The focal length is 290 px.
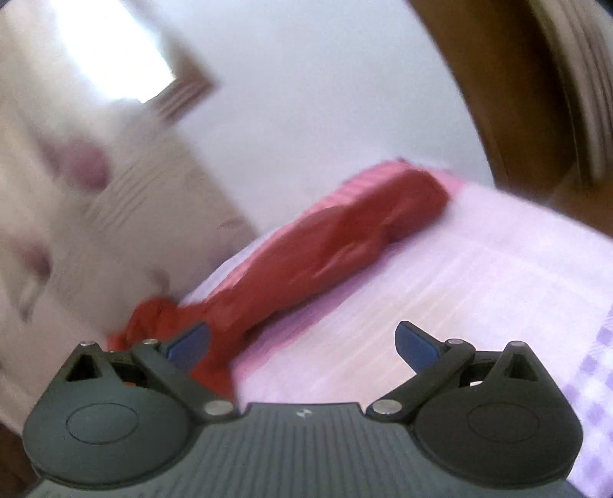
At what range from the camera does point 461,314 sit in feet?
0.679

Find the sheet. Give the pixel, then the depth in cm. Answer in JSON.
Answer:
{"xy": [479, 276], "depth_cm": 22.0}

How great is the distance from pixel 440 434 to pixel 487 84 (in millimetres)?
827

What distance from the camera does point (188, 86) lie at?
44.1 cm

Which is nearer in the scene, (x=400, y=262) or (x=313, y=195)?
(x=400, y=262)

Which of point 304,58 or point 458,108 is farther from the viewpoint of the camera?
point 458,108

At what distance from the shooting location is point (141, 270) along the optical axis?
0.552 metres

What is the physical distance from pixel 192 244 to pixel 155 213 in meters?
0.102

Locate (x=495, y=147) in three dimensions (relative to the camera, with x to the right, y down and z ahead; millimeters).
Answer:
(513, -302, 615)

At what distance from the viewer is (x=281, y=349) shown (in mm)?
315

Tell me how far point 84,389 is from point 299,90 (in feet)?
1.881

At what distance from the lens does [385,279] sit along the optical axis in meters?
0.297

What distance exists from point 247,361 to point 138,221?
0.370 m

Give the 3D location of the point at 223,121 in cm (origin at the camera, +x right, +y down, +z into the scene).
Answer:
(-15.9, -26.3, 48.8)

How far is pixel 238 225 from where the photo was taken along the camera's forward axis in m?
0.580

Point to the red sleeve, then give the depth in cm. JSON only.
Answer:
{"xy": [345, 245], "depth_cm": 33.5}

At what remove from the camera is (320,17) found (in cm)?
43.2

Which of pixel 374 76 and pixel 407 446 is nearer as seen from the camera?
pixel 407 446

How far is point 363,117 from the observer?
21.26 inches
